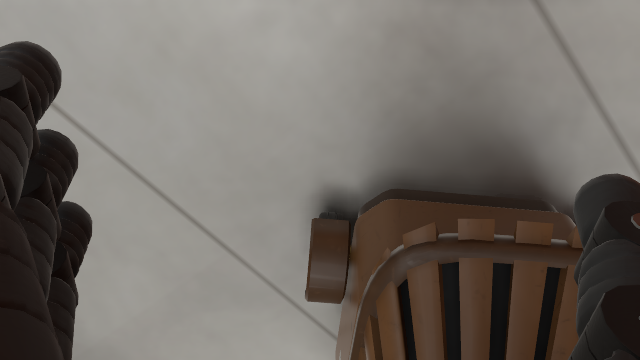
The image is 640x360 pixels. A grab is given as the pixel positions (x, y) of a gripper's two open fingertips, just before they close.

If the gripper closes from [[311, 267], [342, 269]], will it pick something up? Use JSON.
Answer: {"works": false, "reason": "too_narrow"}

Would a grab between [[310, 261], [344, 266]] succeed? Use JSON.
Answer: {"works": false, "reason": "too_narrow"}

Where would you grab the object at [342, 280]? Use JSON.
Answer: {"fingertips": [[300, 262], [354, 267]]}

